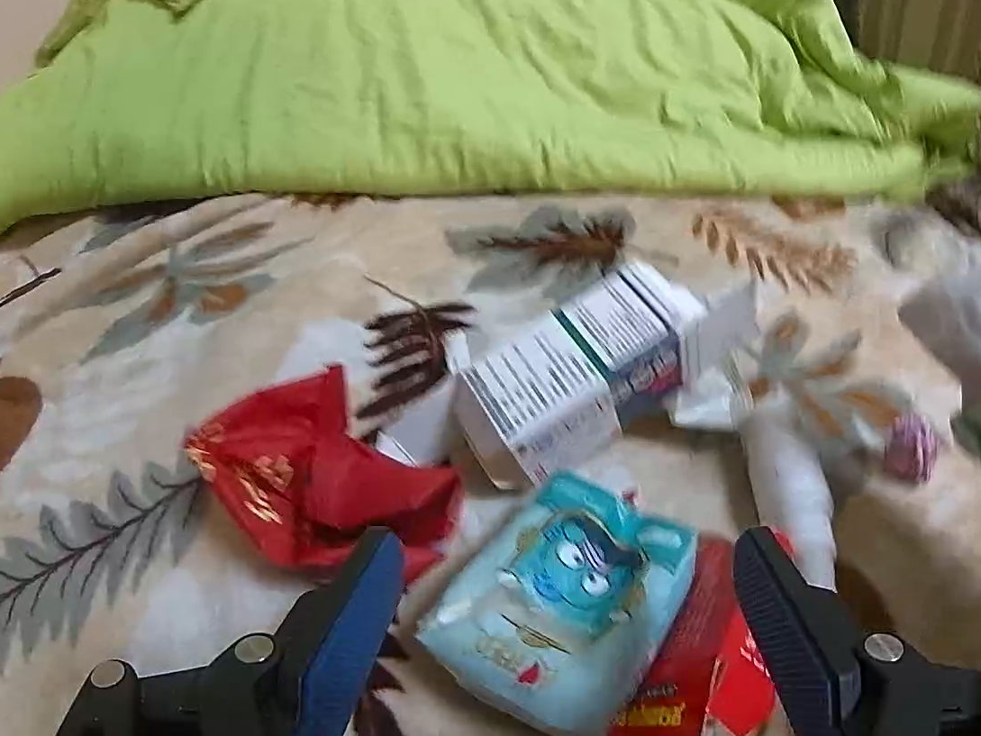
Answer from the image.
longest dimension the white carton @ (595, 364)
a: 92 mm b: 43 mm c: 20 mm d: 200 mm
Answer: a
Estimate the white carton @ (595, 364)'s real width, not how big it looks in the image.
a: 48 mm b: 22 mm
Answer: a
Tell me the distance between the camera and the blue pack.
a: 368 mm b: 135 mm c: 223 mm d: 82 mm
Answer: b
The red wrapper @ (300, 486) or the white carton @ (595, 364), which one's closer?
a: the white carton b: the red wrapper
Answer: b
